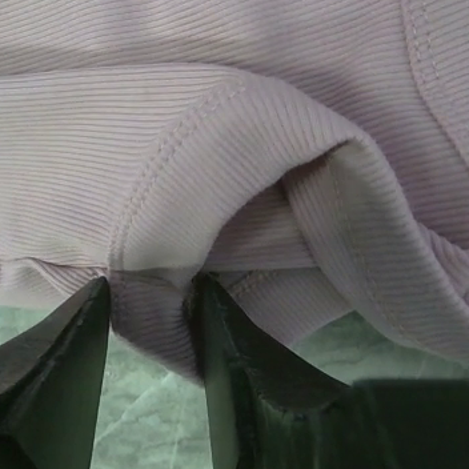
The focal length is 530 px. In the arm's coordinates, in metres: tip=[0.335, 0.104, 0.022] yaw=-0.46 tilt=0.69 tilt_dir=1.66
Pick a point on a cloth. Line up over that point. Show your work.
Cloth: at (323, 109)
Spot straight below the gripper: (153, 292)
Error right in the image ≈ 0.043 m
Error up in the image ≈ 0.051 m
Image right, in the arm's axes = (cos(yaw), sin(yaw)) = (cos(-0.46), sin(-0.46)) = (0.896, -0.444)
Image up, in the arm's axes = (-sin(yaw), cos(yaw)) = (0.444, 0.896)
Move = error right × image right + error up × image up = 0.043 × (0.896, -0.444) + 0.051 × (0.444, 0.896) = (0.061, 0.027) m
Target = tip + move = (0.335, 0.104) + (0.061, 0.027) = (0.396, 0.131) m
Distance to move = √(0.061² + 0.027²) = 0.067 m
Lined up before the move (within 0.02 m)? 0.067 ≥ 0.02, so no
